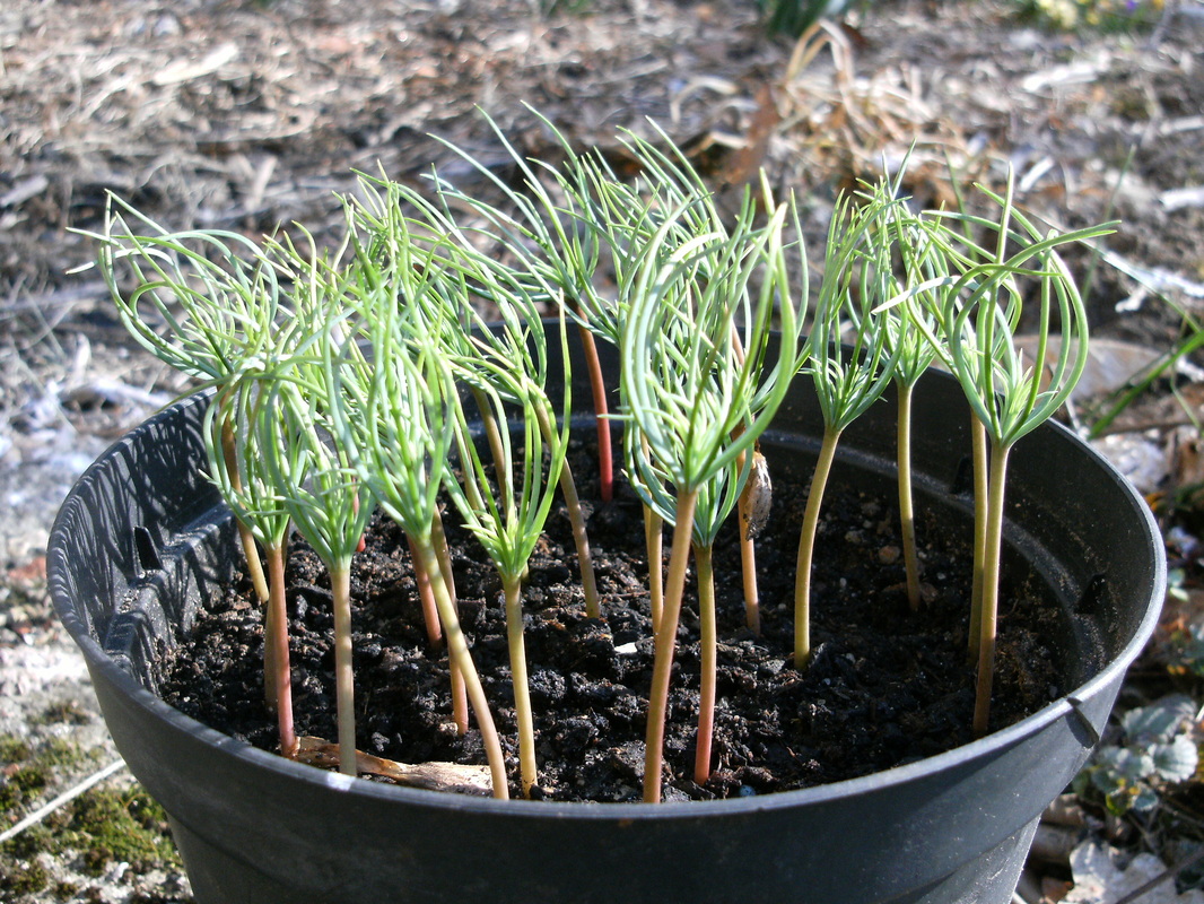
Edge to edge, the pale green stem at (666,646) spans 0.003 m.
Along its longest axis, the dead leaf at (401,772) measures 0.034 m.
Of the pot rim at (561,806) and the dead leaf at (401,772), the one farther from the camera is the dead leaf.
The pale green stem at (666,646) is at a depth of 0.244 m.
